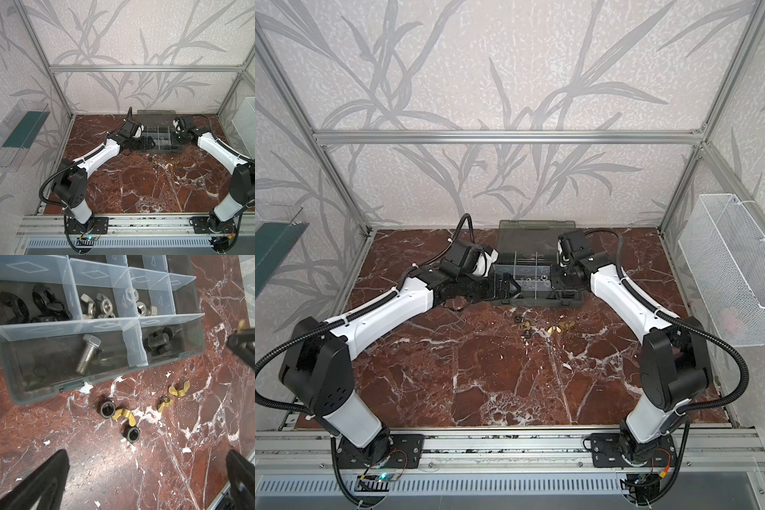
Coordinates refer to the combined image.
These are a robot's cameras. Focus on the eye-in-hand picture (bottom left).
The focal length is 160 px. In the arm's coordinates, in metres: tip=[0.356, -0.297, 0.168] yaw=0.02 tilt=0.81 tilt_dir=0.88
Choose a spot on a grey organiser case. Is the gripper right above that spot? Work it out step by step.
Grey organiser case: at (36, 388)
Going straight down, the gripper lands at: (84, 419)
Error right in the image ≈ -0.059 m
Error up in the image ≈ 0.041 m
Image right, in the arm's axes = (cos(yaw), sin(yaw)) = (cos(0.02), sin(0.02)) = (1.000, 0.020)
Image up, in the arm's axes = (-sin(yaw), cos(yaw)) = (-0.020, 1.000)
Move = error right × image right + error up × image up = -0.059 × (1.000, 0.020) + 0.041 × (-0.020, 1.000) = (-0.060, 0.040) m
Goal = tip + move = (0.356, -0.297) + (-0.060, 0.040) = (0.296, -0.257) m
Length of the move = √((-0.060)² + 0.040²) = 0.072 m
Lined up (within 0.02 m)? 0.072 ≥ 0.02, so no
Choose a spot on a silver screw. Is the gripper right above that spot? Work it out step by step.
Silver screw: at (87, 357)
Going straight down, the gripper lands at: (84, 419)
Error right in the image ≈ -0.004 m
Error up in the image ≈ 0.080 m
Image right, in the arm's axes = (cos(yaw), sin(yaw)) = (cos(0.02), sin(0.02)) = (1.000, 0.020)
Image up, in the arm's axes = (-sin(yaw), cos(yaw)) = (-0.020, 1.000)
Move = error right × image right + error up × image up = -0.004 × (1.000, 0.020) + 0.080 × (-0.020, 1.000) = (-0.006, 0.080) m
Goal = tip + move = (0.356, -0.297) + (-0.006, 0.080) = (0.350, -0.217) m
Length of the move = √((-0.006)² + 0.080²) = 0.080 m
Lined up (within 0.02 m)? 0.080 ≥ 0.02, so no
